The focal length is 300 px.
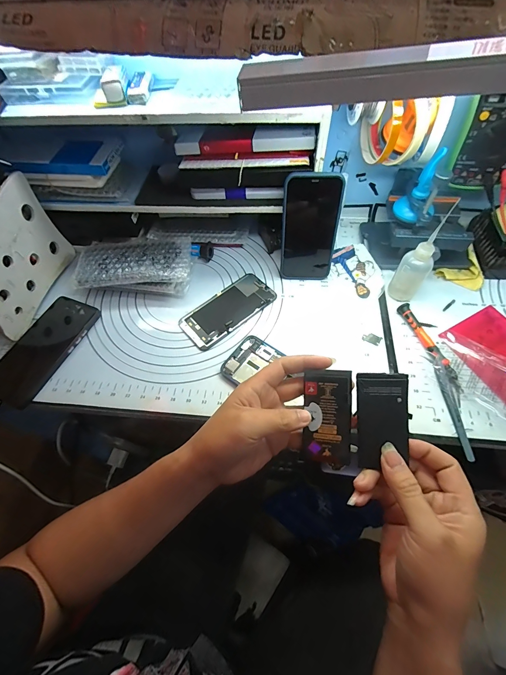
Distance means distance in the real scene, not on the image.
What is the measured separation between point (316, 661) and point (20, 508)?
552 millimetres

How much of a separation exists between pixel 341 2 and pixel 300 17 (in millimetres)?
37

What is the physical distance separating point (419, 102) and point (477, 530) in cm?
42.2

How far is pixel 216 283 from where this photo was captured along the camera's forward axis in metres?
0.464

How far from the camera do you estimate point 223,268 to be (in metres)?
0.485

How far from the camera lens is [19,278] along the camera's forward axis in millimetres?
406

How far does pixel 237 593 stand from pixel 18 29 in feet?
2.594

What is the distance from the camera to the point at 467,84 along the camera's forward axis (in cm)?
19.0

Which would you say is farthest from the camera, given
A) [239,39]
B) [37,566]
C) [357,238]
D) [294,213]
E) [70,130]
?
[294,213]

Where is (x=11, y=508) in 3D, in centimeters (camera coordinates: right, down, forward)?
(-42.3, 29.9, 51.7)

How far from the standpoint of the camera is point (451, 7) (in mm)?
232

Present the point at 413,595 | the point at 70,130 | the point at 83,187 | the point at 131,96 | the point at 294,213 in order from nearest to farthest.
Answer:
the point at 413,595 → the point at 131,96 → the point at 70,130 → the point at 83,187 → the point at 294,213

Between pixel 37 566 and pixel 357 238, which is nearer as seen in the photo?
pixel 37 566

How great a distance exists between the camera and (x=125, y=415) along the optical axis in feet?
1.226

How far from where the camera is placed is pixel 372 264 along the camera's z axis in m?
0.454

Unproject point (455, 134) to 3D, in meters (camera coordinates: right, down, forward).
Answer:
(0.262, -0.262, 0.382)

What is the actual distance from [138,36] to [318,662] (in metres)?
0.785

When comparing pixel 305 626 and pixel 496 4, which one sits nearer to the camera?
pixel 496 4

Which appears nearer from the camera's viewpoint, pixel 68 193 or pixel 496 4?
pixel 496 4

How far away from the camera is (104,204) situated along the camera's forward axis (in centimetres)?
43.4

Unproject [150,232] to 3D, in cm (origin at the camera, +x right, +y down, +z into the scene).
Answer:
(-17.1, -17.6, 49.3)

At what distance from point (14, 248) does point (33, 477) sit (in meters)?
0.425

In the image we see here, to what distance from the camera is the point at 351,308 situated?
0.435 m
